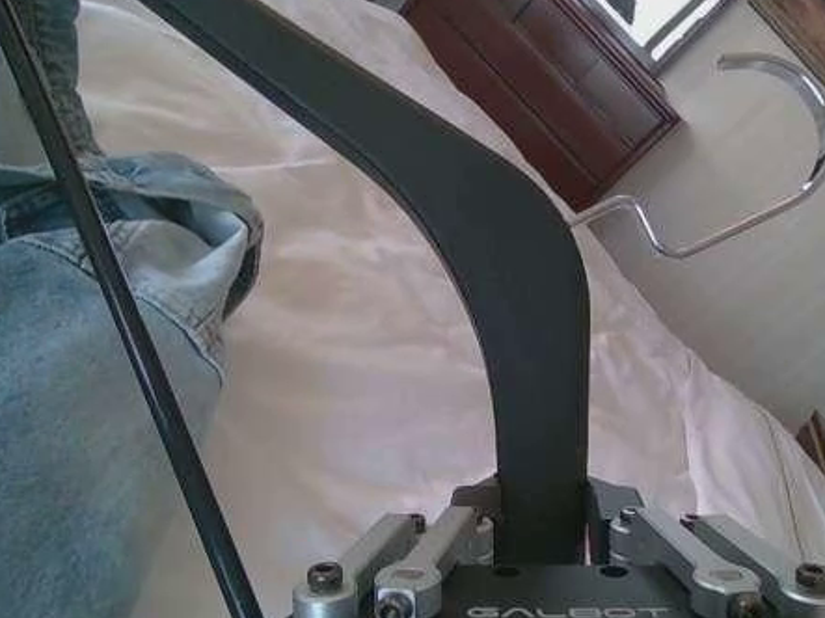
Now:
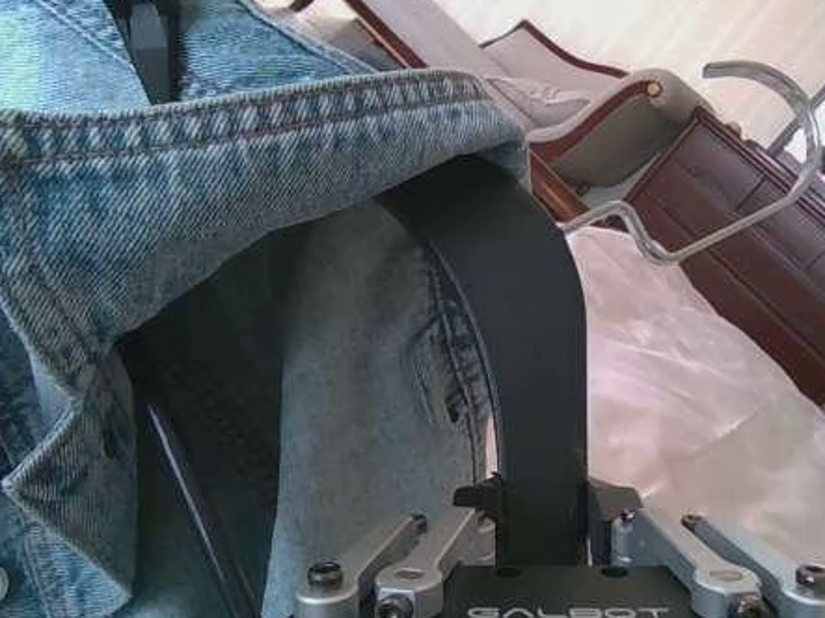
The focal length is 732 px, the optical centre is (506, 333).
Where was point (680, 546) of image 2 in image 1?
on the gripper
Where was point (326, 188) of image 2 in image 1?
out of view
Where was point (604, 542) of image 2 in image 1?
on the gripper
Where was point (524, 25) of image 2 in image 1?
out of view
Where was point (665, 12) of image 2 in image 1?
out of view
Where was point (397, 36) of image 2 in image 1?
out of view
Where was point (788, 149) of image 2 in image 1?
out of view
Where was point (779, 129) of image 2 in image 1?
out of view
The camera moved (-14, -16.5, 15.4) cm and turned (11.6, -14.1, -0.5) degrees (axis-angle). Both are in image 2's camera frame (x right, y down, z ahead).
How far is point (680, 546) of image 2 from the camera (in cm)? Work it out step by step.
Same point in image 1: it moves with the camera, so can't triangulate
Depth: about 13.5 cm
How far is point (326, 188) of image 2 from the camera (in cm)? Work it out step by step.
Same point in image 1: out of view, so can't triangulate
Depth: about 17.7 cm
